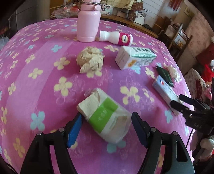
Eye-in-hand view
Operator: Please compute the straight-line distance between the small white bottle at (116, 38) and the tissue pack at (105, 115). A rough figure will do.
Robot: Roughly 228 mm in a straight line.
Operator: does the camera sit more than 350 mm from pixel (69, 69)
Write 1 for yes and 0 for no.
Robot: 0
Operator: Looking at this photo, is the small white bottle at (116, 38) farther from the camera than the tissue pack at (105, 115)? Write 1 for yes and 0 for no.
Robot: 1
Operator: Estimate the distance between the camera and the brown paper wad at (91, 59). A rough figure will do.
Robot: Somewhere near 127 mm.
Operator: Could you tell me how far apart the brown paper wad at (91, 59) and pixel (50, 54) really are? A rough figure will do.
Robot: Best guess: 144 mm.
